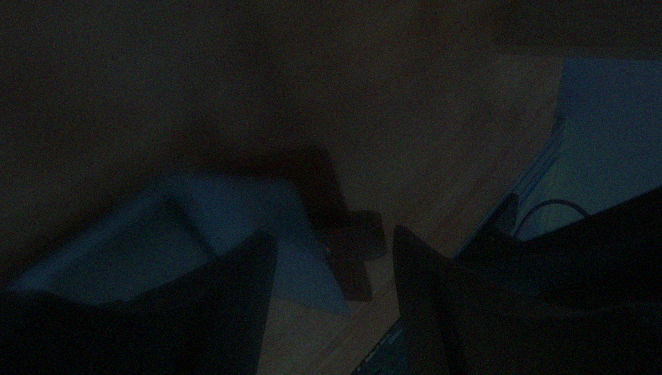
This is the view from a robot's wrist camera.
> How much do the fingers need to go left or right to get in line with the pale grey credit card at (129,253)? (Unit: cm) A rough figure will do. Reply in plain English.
About 9 centimetres left, I think.
